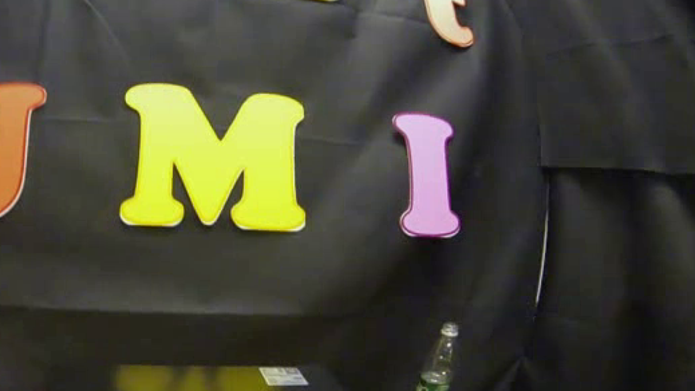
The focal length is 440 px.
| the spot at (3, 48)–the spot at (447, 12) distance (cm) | 104 |
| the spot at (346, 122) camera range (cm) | 84 |
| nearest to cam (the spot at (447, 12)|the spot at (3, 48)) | spot at (3, 48) |
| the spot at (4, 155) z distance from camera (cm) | 52 |
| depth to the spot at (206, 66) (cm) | 72 |
